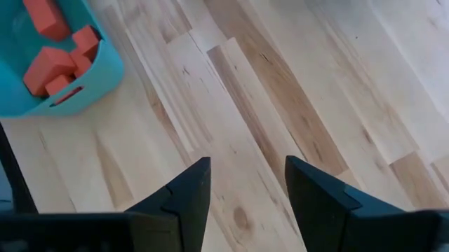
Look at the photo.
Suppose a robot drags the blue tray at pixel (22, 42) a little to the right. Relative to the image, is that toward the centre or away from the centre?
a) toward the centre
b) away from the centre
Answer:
a
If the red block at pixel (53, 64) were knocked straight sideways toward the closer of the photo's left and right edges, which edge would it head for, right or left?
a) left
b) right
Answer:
a
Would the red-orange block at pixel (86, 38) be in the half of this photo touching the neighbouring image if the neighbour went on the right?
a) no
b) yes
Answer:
a
